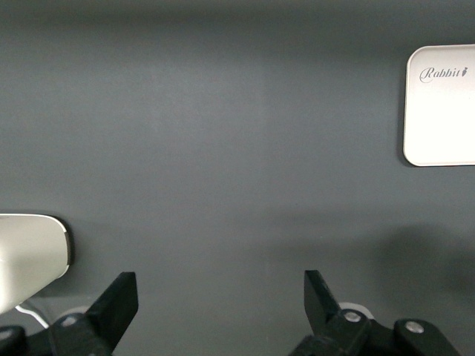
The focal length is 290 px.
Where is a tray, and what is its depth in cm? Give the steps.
Location: (444, 104)
Edges: (438, 46), (438, 166)
Size in pixels = 166 - 46 = 120 px
Physical size ~ 22.4 cm
Distance from the camera = focal length * physical size / size in pixels = 290 * 22.4 / 120 = 54.1 cm
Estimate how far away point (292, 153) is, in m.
0.56
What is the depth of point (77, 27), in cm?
53.7
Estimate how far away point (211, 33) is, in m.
0.54
